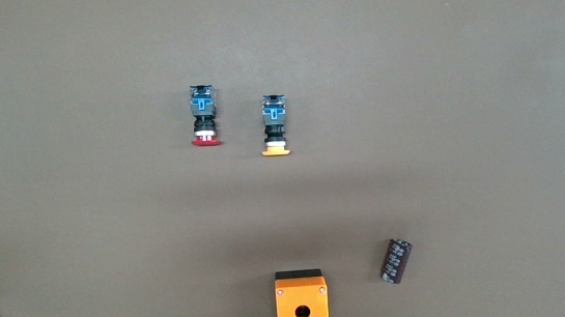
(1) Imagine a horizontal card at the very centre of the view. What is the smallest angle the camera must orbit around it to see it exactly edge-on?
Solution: 84°.
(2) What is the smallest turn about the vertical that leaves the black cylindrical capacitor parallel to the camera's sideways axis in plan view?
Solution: 75°.
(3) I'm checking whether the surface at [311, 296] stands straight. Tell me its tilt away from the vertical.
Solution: 87°.
